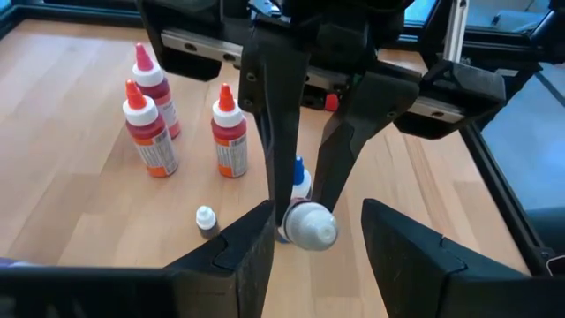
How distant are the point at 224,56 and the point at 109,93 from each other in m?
0.339

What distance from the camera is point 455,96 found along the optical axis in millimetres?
164

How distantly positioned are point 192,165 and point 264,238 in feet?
0.929

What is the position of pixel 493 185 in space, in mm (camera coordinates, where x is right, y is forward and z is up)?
(266, 361, -30)

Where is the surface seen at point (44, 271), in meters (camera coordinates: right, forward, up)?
(-0.030, 0.035, -0.014)

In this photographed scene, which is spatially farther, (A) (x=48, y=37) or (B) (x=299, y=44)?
(A) (x=48, y=37)

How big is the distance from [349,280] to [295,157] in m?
0.195

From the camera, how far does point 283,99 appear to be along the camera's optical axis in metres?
0.130

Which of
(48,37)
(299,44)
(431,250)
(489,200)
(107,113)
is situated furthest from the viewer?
(48,37)

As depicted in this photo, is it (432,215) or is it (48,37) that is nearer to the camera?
(432,215)

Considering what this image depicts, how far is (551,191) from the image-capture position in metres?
1.256

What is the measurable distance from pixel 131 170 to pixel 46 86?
0.213 meters

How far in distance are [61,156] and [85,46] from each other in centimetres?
24.2

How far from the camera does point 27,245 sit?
0.881 ft

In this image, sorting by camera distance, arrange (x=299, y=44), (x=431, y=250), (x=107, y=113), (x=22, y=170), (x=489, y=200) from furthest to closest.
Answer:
(x=107, y=113) > (x=489, y=200) > (x=22, y=170) > (x=299, y=44) > (x=431, y=250)

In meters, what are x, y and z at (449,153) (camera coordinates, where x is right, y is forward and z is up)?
(0.228, 0.393, 0.013)

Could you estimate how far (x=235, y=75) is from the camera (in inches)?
17.99

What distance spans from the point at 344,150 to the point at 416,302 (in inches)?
3.06

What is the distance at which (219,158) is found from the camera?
311 millimetres

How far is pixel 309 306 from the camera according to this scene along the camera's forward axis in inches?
10.21

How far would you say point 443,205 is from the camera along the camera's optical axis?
1.113ft

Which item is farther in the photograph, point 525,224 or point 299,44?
point 525,224

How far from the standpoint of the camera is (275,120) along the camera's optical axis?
0.425 ft
